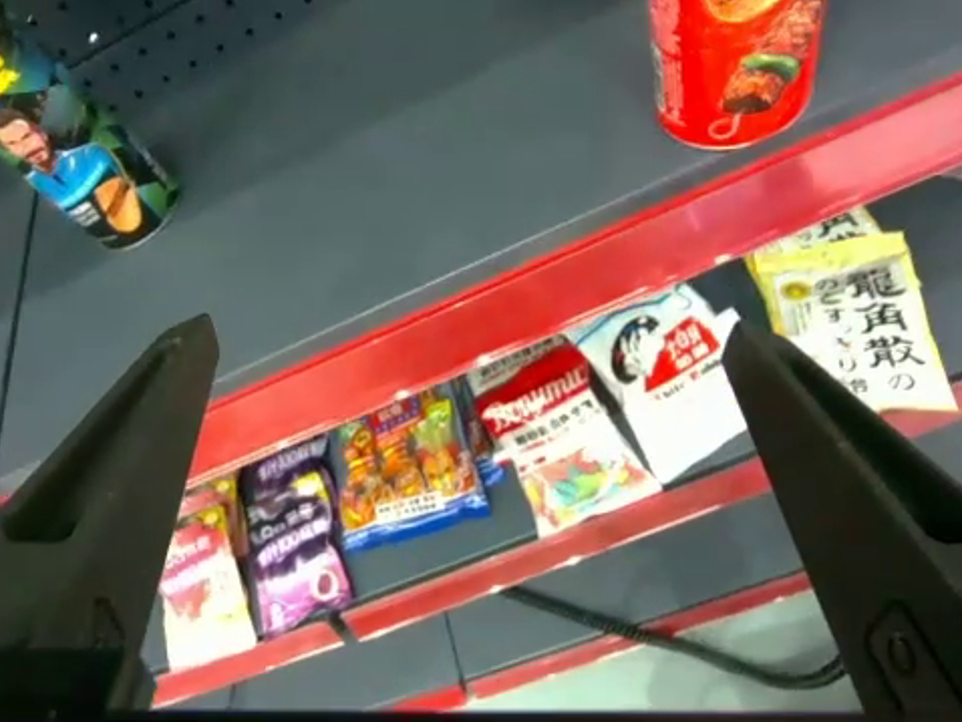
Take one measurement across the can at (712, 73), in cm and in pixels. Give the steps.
Real size ≈ 6.1 cm
Edges: (657, 73), (814, 73)
Size in pixels = 814 - 657 = 157 px
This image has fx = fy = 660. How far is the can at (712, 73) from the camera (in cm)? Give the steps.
Depth = focal length * real size / size in pixels = 660 * 6.1 / 157 = 25.6 cm
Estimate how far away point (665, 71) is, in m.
0.282
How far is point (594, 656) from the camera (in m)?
1.002
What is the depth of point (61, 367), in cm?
39.6
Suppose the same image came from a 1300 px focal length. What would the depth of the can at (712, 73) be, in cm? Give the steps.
Depth = focal length * real size / size in pixels = 1300 * 6.1 / 157 = 50.5 cm
